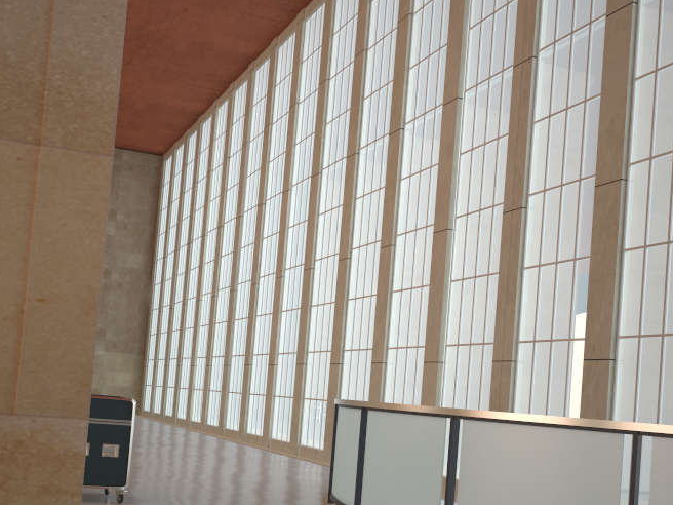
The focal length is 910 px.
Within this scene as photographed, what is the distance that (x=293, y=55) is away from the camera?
125 feet

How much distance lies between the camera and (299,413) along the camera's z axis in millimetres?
32304

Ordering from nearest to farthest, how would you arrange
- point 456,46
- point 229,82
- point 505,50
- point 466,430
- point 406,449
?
point 466,430 → point 406,449 → point 505,50 → point 456,46 → point 229,82

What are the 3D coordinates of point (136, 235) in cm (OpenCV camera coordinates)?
(-1345, -112, 6134)

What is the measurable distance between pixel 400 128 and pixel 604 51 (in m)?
9.26

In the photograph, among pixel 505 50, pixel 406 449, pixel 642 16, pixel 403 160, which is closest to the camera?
pixel 406 449

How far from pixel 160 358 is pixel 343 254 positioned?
28.9m

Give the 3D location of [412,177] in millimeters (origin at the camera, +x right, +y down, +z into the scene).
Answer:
(2206, -2152, 26761)

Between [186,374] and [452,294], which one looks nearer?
[452,294]

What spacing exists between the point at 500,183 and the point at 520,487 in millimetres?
13461

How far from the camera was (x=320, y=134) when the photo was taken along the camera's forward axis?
34040 mm

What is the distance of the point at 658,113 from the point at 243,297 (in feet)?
85.7

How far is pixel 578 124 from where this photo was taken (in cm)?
1979

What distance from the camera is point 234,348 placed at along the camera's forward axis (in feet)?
136

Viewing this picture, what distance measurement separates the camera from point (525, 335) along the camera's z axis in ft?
66.7

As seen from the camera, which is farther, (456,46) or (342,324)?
(342,324)

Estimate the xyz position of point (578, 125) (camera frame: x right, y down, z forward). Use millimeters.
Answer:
(5107, -2647, 19774)

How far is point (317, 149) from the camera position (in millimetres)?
34130

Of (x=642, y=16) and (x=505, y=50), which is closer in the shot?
(x=642, y=16)

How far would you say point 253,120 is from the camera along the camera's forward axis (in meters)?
43.2

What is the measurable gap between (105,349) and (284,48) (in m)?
27.9

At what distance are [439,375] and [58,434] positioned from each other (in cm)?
1744

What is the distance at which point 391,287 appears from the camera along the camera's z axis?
88.3ft
